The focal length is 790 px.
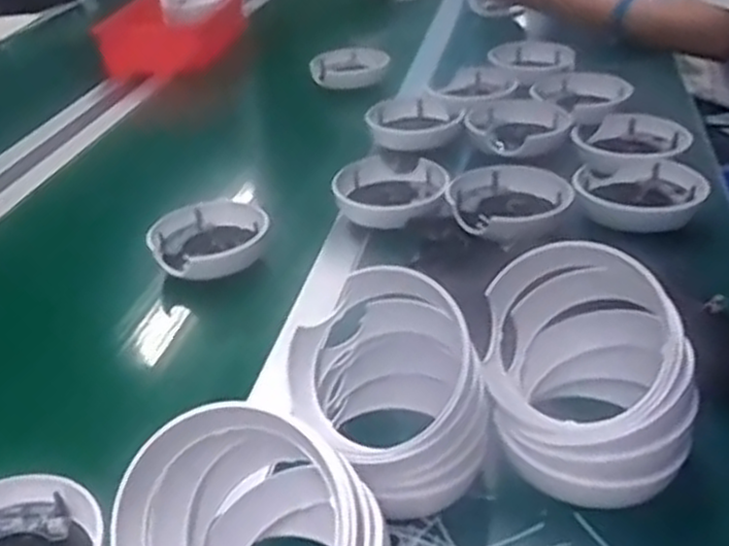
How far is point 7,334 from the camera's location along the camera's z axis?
1164mm

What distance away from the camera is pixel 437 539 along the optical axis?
48.8 cm

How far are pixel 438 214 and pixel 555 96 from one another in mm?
381

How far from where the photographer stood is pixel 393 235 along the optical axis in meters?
0.790

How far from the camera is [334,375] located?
1.833 feet

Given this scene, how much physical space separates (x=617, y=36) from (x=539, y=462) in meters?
0.935

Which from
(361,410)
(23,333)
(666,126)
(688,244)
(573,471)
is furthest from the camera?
(23,333)

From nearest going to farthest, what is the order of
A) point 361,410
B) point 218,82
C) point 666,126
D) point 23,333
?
point 361,410 < point 666,126 < point 23,333 < point 218,82

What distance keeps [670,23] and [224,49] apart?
0.701 m

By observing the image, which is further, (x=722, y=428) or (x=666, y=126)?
(x=666, y=126)

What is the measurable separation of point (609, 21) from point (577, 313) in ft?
2.777

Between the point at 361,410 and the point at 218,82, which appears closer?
the point at 361,410

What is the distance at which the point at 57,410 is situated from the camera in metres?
1.204

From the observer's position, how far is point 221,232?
79.8cm

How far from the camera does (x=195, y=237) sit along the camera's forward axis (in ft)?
2.584

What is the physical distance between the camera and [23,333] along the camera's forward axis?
3.868 ft

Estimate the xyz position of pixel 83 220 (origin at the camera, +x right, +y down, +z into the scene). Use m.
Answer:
(-0.461, -0.085, 1.259)

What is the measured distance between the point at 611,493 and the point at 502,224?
314 millimetres

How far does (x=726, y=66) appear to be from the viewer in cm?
126.0

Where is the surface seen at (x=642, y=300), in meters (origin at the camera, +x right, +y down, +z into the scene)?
(0.179, 0.017, 0.537)

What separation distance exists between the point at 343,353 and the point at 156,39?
92.6cm

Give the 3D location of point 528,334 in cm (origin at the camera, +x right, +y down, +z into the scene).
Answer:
(11.6, 4.4, 58.7)
